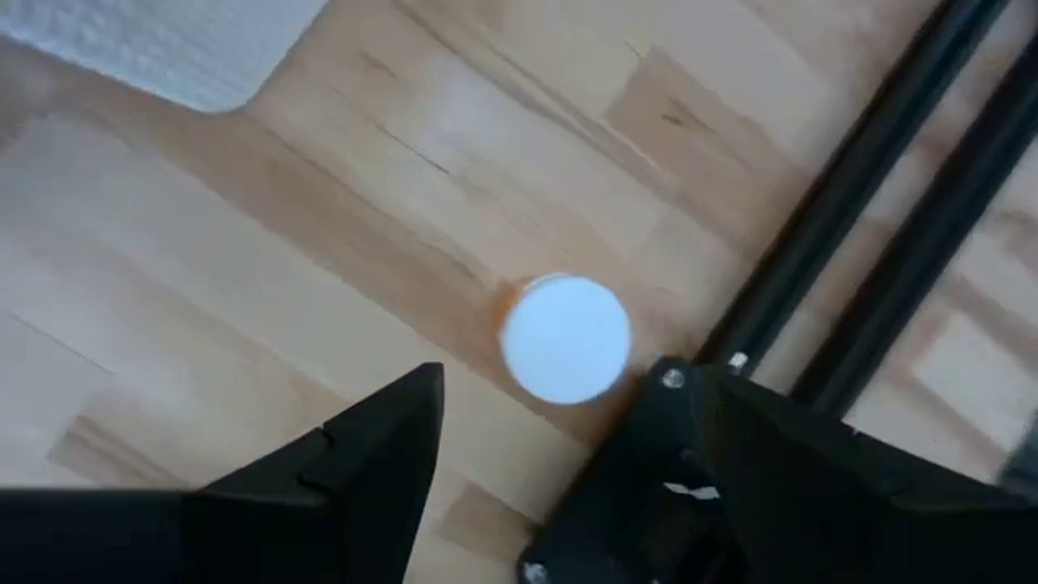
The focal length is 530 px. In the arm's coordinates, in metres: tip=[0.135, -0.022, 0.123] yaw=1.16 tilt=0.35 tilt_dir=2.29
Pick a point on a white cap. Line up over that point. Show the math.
White cap: pixel (568, 323)
Spot straight below the gripper: (518, 339)
Offset right in the picture ≈ 0.018 m
Offset up in the picture ≈ 0.006 m
Picture right, in the arm's axes = (cos(yaw), sin(yaw)) = (cos(1.16), sin(1.16)) = (0.399, 0.917)
Picture up, in the arm's axes = (-sin(yaw), cos(yaw)) = (-0.917, 0.399)
Move = offset right · picture right + offset up · picture up = 0.018 · (0.399, 0.917) + 0.006 · (-0.917, 0.399) = (0.002, 0.019) m
Goal = tip + move = (0.135, -0.022) + (0.002, 0.019) = (0.137, -0.003) m
Distance to move = √(0.002² + 0.019²) = 0.019 m
Lined up before moving (within 0.02 m)? 0.019 < 0.02, so yes
